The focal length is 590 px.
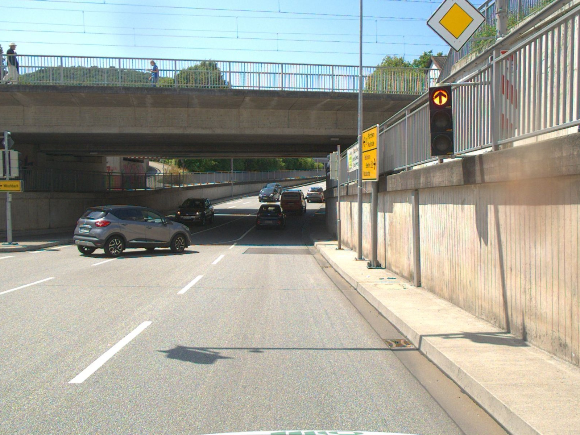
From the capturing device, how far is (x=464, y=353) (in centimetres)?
593

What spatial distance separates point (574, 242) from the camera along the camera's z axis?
5.47m

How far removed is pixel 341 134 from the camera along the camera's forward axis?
3006 centimetres

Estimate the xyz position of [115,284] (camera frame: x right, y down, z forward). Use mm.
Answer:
(-3665, 1340, 12272)

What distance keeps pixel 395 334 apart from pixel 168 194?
152ft

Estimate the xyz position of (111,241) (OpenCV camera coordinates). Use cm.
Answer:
(-563, 71, 1843)

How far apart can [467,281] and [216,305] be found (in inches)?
157

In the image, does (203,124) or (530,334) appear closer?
(530,334)

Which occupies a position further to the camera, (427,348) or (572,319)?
(427,348)

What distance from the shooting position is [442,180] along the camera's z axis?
29.9 ft

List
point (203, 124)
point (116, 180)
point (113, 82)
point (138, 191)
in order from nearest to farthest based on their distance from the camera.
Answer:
point (113, 82) < point (203, 124) < point (116, 180) < point (138, 191)

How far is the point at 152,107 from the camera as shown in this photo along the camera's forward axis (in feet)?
91.7

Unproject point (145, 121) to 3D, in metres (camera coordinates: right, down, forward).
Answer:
(-6.97, -4.41, 28.15)

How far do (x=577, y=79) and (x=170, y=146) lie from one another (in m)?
35.0

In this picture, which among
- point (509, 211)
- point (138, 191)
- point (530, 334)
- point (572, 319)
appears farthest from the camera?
point (138, 191)

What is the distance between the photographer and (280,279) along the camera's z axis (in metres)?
13.6

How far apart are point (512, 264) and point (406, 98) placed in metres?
21.9

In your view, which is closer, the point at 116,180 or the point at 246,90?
the point at 246,90

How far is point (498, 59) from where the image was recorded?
7322 mm

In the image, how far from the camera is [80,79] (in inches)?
989

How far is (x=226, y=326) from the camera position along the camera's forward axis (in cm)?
809

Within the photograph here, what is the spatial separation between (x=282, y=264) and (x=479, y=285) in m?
9.54

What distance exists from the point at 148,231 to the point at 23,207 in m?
14.5
